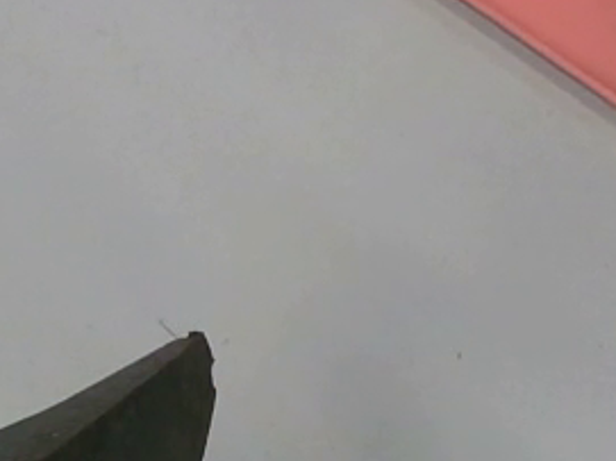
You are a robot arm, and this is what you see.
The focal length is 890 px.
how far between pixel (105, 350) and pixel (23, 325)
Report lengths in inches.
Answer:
1.7 in
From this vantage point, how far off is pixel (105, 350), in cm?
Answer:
40.8 cm
